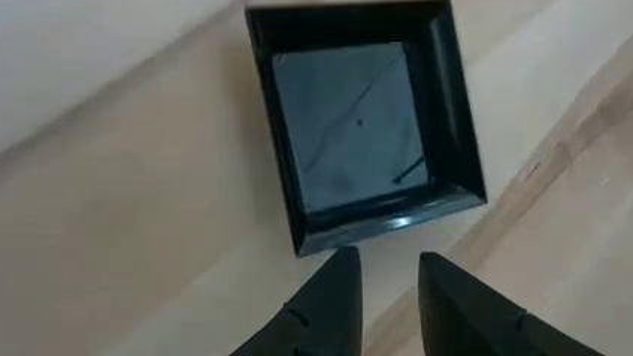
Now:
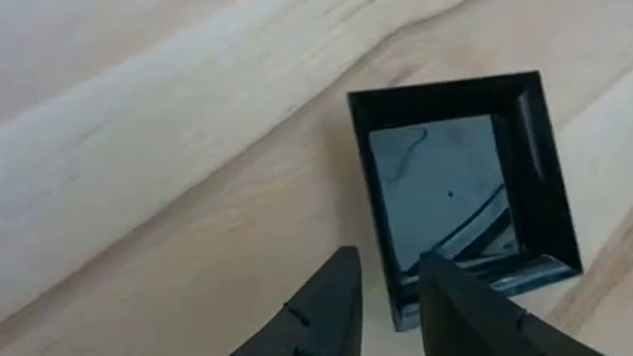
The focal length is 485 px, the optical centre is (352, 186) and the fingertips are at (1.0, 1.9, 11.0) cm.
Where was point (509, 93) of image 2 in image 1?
[421, 19]
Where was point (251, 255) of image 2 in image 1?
[142, 178]
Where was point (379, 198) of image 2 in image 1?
[282, 124]
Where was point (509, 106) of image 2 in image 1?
[421, 34]
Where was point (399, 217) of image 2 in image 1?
[303, 143]
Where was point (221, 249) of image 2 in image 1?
[109, 171]
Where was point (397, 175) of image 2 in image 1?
[302, 101]
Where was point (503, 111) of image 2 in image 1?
[415, 38]
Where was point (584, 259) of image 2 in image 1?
[490, 190]
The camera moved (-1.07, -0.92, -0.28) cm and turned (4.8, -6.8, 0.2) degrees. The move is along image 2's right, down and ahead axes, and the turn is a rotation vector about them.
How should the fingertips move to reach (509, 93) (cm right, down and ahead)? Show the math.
Same point in image 1: (421, 19)
Lens distortion: small
Without the rotation = (421, 19) rotated by (-4.8, 6.8, -0.2) degrees = (478, 60)
Parallax in y = 60 - 93 = -33 px
Pixels from centre = 60 - 186 = -126 px
Depth = (focal length · move down - pixels from centre · move ahead) / parallax = (485 · (-0.92) - (-126) · (-0.28)) / (-33) = (-446.2 - 35.28) / (-33) = -481.48 / (-33) = 14.6 cm
Right of the camera = (x - centre x) · depth / focal length = (509 - 352) · 14.6 / 485 = 4.7 cm
Down from the camera = (y - centre y) · depth / focal length = (93 - 186) · 14.6 / 485 = -2.8 cm
From the fingertips = (right, down, depth) - fingertips = (4.7, -2.8, 14.6) - (1.0, 1.9, 11.0) = (3.7, -4.7, 3.6) cm
Would the fingertips close on that exact spot? no
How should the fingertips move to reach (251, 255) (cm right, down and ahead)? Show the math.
Same point in image 1: (142, 178)
Lens distortion: small
Without the rotation = (142, 178) rotated by (-4.8, 6.8, -0.2) degrees = (207, 219)
Parallax in x = 207 - 251 = -44 px
Pixels from centre = 207 - 352 = -145 px
Depth = (focal length · move right - pixels from centre · move ahead) / parallax = (485 · (-1.07) - (-145) · (-0.28)) / (-44) = (-518.95 - 40.6) / (-44) = -559.55 / (-44) = 12.7 cm
Right of the camera = (x - centre x) · depth / focal length = (251 - 352) · 12.7 / 485 = -2.6 cm
Down from the camera = (y - centre y) · depth / focal length = (255 - 186) · 12.7 / 485 = 1.8 cm
From the fingertips = (right, down, depth) - fingertips = (-2.6, 1.8, 12.7) - (1.0, 1.9, 11.0) = (-3.6, -0.1, 1.7) cm
Would the fingertips close on that exact spot? no
